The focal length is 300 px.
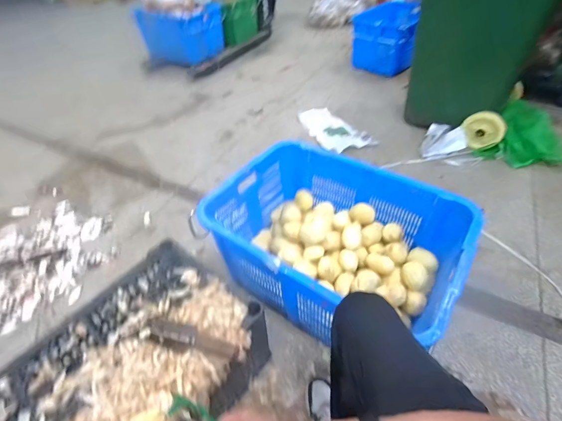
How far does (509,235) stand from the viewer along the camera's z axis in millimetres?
1154

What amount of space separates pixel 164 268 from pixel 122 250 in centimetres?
48.7

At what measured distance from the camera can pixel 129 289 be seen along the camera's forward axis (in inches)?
31.61

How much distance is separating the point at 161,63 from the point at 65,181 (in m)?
1.29

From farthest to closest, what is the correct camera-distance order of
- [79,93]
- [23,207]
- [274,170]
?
1. [79,93]
2. [23,207]
3. [274,170]

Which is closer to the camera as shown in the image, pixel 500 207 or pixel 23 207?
pixel 500 207

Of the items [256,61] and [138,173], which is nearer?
[138,173]

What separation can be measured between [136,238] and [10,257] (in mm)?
465

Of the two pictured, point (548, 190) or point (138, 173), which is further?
point (138, 173)

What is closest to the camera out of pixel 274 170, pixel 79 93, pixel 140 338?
pixel 140 338

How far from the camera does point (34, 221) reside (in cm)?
132.6

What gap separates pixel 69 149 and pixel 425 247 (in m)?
1.88

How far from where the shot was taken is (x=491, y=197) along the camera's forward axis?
1202 millimetres

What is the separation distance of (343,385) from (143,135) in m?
1.77

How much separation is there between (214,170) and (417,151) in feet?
3.58

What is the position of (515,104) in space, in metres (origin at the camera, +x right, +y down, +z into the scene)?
(1.132, -0.511, 1.444)

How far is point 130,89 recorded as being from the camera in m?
2.19

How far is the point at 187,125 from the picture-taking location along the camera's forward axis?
5.938 ft

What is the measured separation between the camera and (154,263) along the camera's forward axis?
2.722 feet

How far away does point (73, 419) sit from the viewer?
55.1 centimetres

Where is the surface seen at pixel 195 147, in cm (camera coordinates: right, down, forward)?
(-49.6, -36.7, 172.5)

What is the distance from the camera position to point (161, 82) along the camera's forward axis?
88.49 inches

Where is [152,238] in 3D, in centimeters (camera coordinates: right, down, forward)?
(-53.0, 11.6, 123.4)
